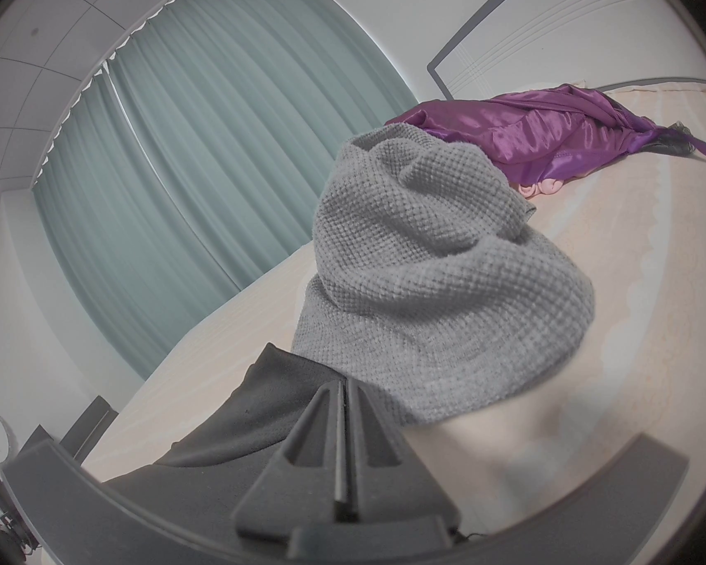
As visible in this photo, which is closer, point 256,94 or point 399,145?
point 399,145

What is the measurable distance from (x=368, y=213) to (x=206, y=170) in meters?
1.499

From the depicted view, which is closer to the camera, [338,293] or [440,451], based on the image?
[440,451]

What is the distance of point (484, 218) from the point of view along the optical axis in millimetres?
78

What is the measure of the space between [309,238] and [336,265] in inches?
50.31

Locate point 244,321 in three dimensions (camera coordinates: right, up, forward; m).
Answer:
(-0.232, -0.086, 0.425)

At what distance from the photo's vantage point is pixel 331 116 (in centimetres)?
109.6

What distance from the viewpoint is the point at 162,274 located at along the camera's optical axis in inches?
48.61

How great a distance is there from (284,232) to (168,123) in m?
1.137

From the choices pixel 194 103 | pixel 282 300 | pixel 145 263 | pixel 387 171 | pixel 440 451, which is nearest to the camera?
pixel 440 451

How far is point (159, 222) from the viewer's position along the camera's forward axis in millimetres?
1112

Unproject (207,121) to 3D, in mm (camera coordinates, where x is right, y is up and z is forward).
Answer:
(-906, 1008, 950)

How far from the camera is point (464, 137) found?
0.137m

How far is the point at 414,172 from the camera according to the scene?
0.291 feet

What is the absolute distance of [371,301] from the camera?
0.088 m

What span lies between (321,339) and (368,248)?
5.5 centimetres

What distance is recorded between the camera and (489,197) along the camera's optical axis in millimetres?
74

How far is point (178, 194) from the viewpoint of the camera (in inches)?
42.33

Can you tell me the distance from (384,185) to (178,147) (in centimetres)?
166.1

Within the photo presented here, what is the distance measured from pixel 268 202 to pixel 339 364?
1.328 m

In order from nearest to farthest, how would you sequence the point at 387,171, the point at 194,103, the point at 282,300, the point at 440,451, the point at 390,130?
the point at 440,451 < the point at 387,171 < the point at 390,130 < the point at 282,300 < the point at 194,103

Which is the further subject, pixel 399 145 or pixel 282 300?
pixel 282 300

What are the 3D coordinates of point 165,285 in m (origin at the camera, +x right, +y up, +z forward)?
(-1.410, -0.039, 1.265)
